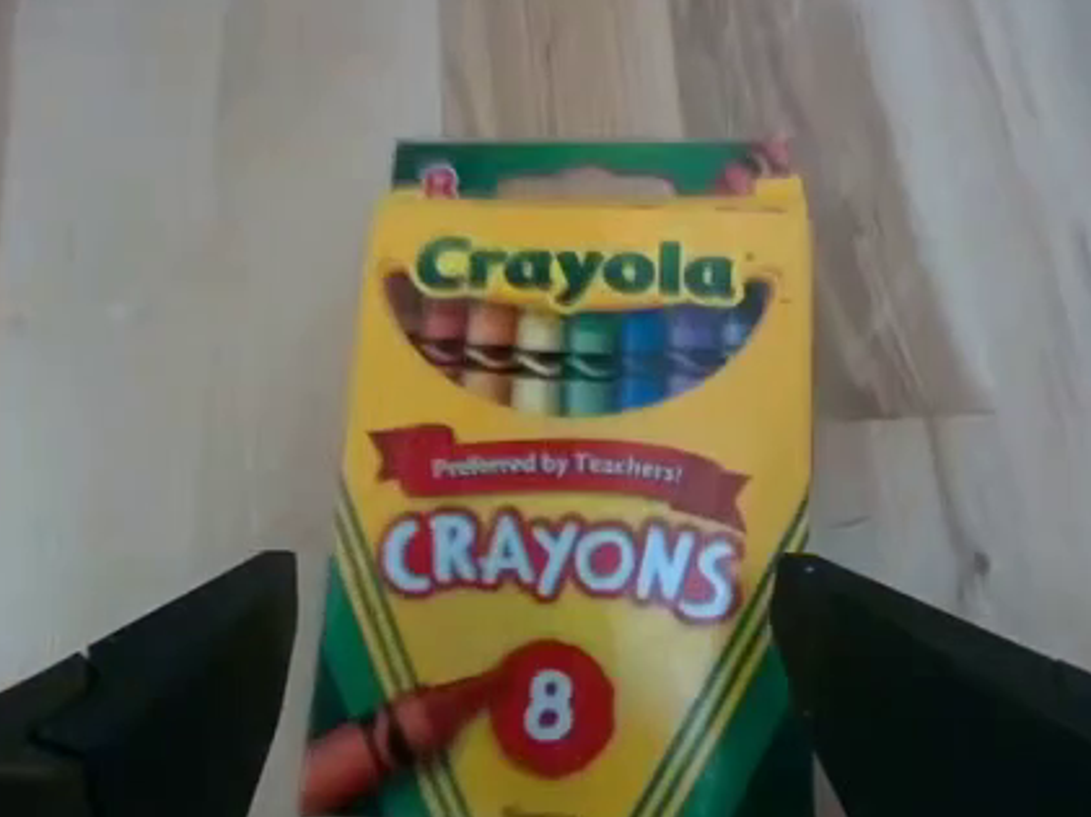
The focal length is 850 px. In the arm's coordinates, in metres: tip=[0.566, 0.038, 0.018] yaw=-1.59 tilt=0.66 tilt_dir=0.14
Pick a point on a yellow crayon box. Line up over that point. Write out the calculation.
Yellow crayon box: at (574, 491)
Spot straight below the gripper: (542, 595)
Gap right in the image ≈ 0.005 m
Gap up in the image ≈ 0.014 m
Image right, in the arm's axes = (cos(yaw), sin(yaw)) = (cos(-1.59), sin(-1.59)) = (-0.019, -1.000)
Image up, in the arm's axes = (-sin(yaw), cos(yaw)) = (1.000, -0.019)
Move = gap right * image right + gap up * image up = 0.005 * (-0.019, -1.000) + 0.014 * (1.000, -0.019) = (0.014, -0.005) m
Target = tip + move = (0.566, 0.038) + (0.014, -0.005) = (0.580, 0.033) m
Length of the move = sqrt(0.014^2 + (-0.005)^2) = 0.015 m
Lined up already (within 0.02 m)? 0.015 < 0.02, so yes
